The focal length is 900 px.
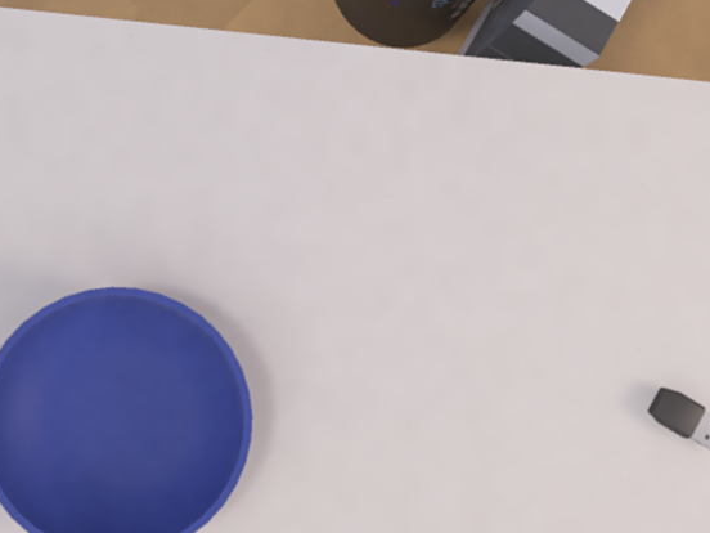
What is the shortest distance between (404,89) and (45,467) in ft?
0.652

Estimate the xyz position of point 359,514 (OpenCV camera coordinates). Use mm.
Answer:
(2, 96, 350)

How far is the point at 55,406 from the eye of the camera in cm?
33.1

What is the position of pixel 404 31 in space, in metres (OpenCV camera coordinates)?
(0.028, -0.135, 0.522)

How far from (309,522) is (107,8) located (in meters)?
0.335

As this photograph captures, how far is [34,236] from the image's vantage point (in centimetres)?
33.7

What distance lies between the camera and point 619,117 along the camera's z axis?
37.4 cm

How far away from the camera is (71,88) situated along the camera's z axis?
0.341 m

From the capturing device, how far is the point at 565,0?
1.262 ft

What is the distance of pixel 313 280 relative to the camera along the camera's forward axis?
0.352m

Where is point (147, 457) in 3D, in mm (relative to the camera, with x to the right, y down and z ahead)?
(-78, 72, 335)

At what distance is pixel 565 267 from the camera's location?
0.367m

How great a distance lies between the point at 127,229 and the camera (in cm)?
34.2

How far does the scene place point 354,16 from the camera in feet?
1.751
